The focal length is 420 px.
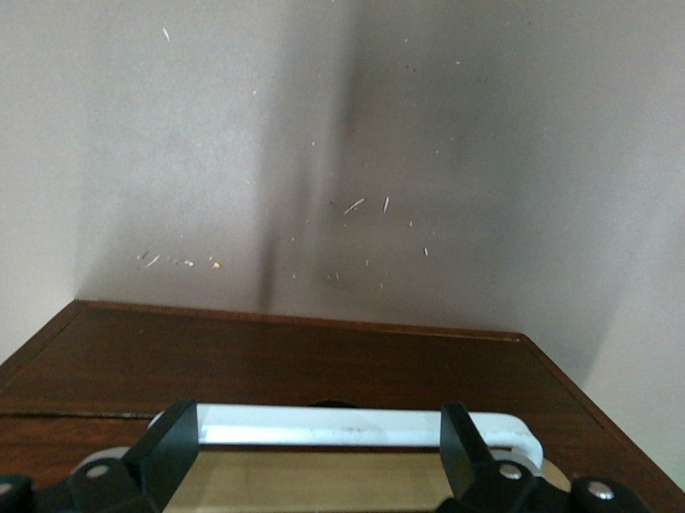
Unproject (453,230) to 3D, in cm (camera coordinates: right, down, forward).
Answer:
(7.9, -2.3, 30.5)

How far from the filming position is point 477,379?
0.889 feet

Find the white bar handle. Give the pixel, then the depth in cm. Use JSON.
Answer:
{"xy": [343, 426], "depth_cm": 17.0}

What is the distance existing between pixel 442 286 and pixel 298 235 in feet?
0.388

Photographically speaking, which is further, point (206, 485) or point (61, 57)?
point (61, 57)

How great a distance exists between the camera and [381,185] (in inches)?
11.24

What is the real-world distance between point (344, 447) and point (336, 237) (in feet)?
0.481

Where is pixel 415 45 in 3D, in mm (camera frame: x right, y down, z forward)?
(43, -134, 256)

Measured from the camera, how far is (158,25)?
23.4cm

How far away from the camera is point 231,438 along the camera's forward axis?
0.532ft

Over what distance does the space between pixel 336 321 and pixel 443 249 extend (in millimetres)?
97

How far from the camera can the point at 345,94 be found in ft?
0.857

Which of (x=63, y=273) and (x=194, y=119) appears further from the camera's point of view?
(x=63, y=273)

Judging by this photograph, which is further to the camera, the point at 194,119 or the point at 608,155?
the point at 608,155

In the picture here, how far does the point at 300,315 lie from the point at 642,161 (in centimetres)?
27.9

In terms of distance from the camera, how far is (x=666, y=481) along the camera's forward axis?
0.207 meters

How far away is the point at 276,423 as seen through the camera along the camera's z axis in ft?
0.544

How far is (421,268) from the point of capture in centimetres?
31.2
